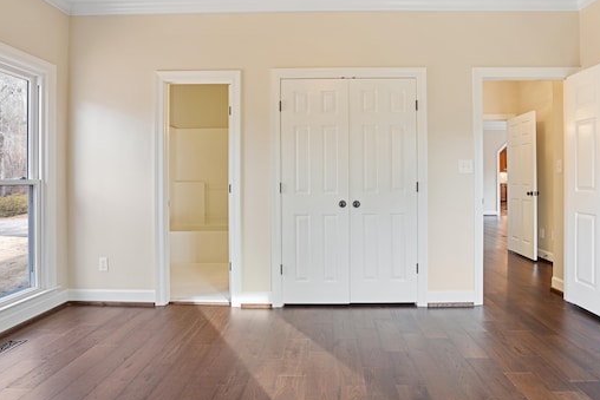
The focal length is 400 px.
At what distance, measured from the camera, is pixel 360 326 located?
10.6 feet

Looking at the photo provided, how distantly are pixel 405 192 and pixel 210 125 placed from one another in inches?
156

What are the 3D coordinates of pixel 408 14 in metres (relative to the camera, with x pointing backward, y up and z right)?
(-3.61, 1.71, 1.00)

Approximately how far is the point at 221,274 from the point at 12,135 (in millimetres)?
2556

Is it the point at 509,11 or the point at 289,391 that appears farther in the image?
the point at 509,11

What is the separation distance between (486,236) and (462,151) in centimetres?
483

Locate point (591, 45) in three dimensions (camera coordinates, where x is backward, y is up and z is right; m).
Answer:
(-3.44, 1.38, 2.59)

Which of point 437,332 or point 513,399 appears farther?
point 437,332

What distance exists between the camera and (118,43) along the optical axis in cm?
378

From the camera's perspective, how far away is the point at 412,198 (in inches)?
144

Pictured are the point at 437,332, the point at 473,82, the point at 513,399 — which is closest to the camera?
the point at 513,399

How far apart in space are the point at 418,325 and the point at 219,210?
4.10 metres

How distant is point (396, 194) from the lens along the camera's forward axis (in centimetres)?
366

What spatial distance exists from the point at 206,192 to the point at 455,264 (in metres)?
4.16

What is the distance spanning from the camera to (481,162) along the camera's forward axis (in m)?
3.67

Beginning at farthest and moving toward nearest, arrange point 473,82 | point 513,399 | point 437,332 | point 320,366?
point 473,82 > point 437,332 > point 320,366 > point 513,399

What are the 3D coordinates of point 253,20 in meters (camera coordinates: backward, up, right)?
(-3.69, 1.67, -0.43)

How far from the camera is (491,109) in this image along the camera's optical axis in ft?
19.8

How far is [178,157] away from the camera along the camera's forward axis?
663 centimetres

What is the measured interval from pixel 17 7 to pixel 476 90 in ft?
12.9

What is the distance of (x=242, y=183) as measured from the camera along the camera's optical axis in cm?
373

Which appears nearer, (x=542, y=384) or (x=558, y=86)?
(x=542, y=384)

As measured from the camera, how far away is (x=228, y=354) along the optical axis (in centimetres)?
275
